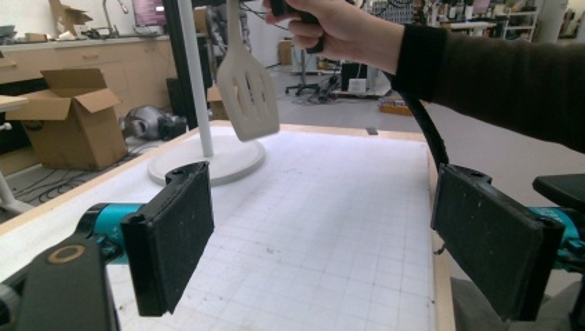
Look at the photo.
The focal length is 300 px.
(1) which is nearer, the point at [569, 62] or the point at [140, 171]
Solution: The point at [569, 62].
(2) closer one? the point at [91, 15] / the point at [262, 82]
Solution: The point at [262, 82].
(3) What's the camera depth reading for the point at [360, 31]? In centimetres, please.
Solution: 36.7 centimeters.
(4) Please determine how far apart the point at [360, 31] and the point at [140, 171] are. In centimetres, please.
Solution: 42.9 centimeters.
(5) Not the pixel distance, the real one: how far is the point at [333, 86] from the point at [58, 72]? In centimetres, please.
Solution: 277.0 centimeters.
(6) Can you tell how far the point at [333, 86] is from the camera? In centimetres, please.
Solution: 378.9 centimeters.
